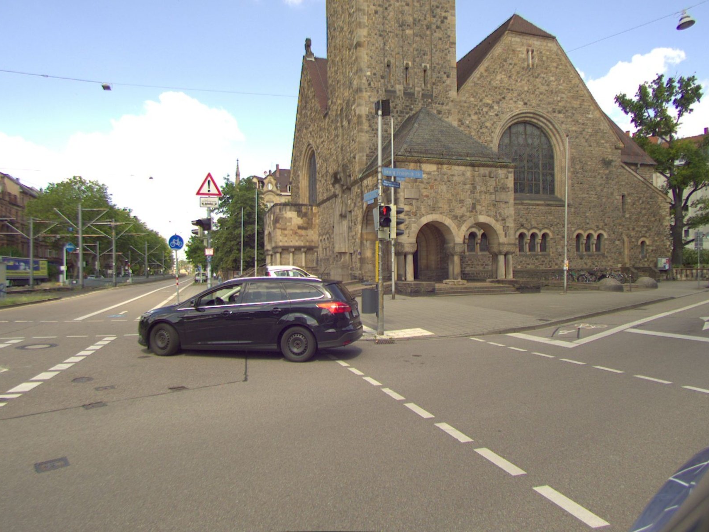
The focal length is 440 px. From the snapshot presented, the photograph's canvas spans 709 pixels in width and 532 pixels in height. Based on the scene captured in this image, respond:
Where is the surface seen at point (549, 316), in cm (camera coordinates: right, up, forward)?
(578, -145, 1344)

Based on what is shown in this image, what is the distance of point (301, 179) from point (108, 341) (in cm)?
3515

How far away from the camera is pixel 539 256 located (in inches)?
1322

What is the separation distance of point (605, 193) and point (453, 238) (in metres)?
19.5

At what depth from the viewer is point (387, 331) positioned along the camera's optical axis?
11.5m

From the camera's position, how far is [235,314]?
779 cm

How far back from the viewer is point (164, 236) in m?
16.3

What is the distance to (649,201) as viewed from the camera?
38.6m

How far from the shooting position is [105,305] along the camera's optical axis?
2077 centimetres

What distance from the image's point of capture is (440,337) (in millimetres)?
10712

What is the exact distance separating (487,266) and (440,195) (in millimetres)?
11167

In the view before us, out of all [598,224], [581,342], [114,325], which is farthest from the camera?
[598,224]

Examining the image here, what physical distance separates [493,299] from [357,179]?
39.4 ft

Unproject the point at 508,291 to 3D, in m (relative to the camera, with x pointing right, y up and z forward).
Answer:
(7.52, -1.23, 22.07)

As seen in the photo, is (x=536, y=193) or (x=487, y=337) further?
(x=536, y=193)

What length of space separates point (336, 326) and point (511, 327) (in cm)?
588

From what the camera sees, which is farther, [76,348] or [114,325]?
[114,325]

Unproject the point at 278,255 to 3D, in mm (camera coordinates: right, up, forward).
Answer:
(-6290, 856, 35895)

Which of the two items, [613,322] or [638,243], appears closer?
[613,322]

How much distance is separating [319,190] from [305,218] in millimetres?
2478

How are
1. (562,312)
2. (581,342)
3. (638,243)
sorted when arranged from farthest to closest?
(638,243) > (562,312) > (581,342)

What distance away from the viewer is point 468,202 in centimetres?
2339

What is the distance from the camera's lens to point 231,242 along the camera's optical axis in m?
48.2
